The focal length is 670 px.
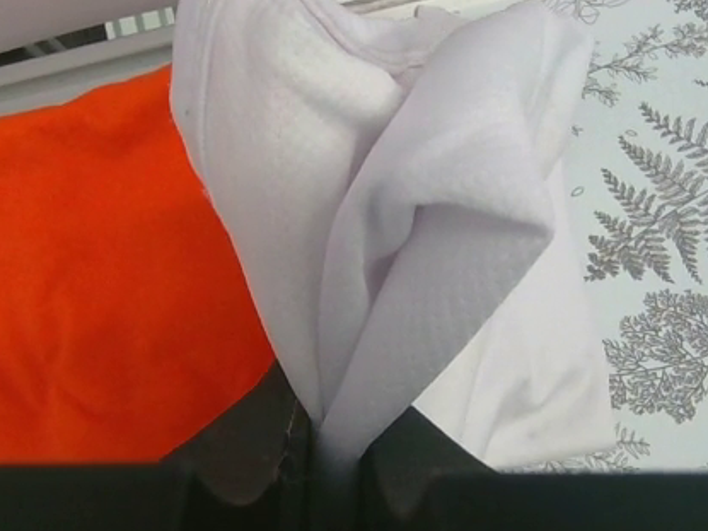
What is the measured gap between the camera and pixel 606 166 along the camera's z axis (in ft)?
1.05

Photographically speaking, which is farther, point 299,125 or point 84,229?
point 84,229

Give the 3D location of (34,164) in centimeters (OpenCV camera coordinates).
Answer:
(-15.1, -4.7, 31.1)

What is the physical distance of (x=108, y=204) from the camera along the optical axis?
309 mm

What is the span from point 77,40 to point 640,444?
0.34 m

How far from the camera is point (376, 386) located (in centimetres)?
9.1

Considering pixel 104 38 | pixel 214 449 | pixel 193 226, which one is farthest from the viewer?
pixel 104 38

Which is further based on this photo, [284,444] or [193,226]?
[193,226]

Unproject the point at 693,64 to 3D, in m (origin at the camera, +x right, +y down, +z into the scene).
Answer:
(0.163, -0.097, 0.325)

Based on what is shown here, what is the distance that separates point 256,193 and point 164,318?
22.4 centimetres

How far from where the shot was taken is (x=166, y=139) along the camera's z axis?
31.2cm

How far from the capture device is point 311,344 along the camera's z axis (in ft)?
0.33

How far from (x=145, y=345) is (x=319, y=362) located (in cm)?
22.4

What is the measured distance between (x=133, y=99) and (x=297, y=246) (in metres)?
0.25

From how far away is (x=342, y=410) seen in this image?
0.305ft

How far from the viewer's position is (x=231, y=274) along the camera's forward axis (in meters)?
0.30

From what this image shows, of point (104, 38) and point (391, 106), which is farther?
point (104, 38)

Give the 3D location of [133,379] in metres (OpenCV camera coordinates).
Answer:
(-0.099, 0.052, 0.299)

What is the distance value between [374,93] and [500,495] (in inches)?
2.82

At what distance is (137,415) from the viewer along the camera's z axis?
29.6 centimetres

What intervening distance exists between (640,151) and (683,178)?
2.3cm

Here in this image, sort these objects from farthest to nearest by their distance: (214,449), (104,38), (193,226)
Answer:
(104,38) > (193,226) > (214,449)

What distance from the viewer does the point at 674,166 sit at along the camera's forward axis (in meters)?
0.32
